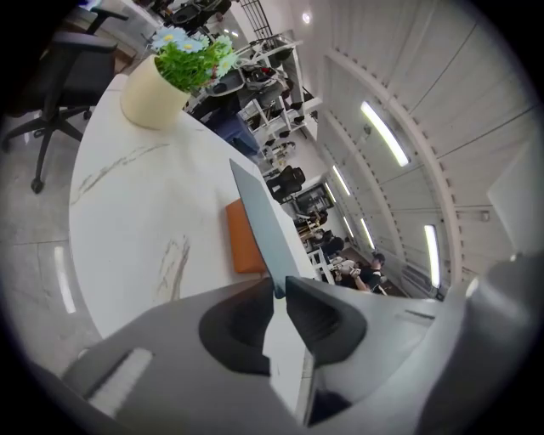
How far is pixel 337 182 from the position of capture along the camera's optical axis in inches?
180.10

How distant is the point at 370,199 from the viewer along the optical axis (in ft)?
11.562

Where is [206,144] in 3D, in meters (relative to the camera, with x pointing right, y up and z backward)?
(-0.179, 0.191, -0.291)

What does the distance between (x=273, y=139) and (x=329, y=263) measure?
2995 mm

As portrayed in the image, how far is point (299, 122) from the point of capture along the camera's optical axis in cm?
251.6

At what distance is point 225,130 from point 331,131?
364.9cm

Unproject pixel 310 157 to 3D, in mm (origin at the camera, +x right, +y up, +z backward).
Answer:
(1505, 2419, -4936)

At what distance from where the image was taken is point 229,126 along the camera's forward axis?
147.1 centimetres

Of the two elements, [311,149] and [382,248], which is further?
[311,149]

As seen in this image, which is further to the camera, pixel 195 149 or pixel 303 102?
pixel 303 102

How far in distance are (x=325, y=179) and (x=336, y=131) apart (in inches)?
78.25

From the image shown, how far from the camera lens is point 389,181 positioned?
90.17 inches

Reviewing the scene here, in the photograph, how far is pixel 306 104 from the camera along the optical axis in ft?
8.874

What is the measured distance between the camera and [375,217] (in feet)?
12.057

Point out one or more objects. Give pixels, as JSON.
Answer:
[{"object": "cover", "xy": [259, 225]}]

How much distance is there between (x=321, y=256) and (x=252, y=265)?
2.256 metres

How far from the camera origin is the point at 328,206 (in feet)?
15.465

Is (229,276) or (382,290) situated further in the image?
(382,290)
